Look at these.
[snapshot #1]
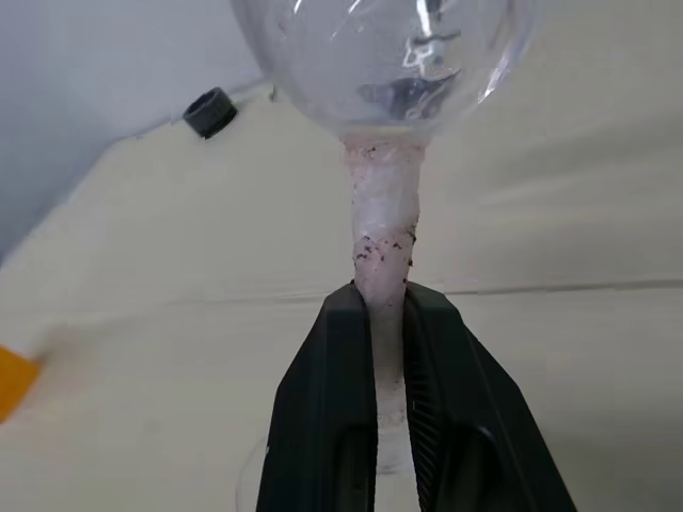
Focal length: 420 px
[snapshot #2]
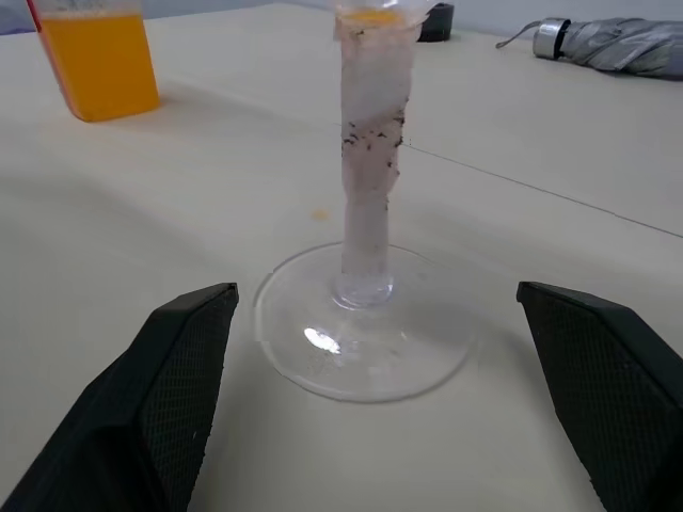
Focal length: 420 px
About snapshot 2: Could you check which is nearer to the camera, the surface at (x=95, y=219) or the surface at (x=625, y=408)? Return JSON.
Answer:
{"estimate": "surface at (x=625, y=408)"}
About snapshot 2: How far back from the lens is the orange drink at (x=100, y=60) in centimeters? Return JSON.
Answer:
{"estimate_cm": 26.3}
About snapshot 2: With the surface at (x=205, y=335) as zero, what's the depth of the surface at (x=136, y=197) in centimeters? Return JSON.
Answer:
{"estimate_cm": 11.0}
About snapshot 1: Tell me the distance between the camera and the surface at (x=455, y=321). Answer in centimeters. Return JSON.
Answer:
{"estimate_cm": 7.7}
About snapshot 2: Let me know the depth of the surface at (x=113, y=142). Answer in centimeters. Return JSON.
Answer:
{"estimate_cm": 24.2}
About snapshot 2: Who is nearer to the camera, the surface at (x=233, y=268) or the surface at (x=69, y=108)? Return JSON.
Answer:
{"estimate": "surface at (x=233, y=268)"}
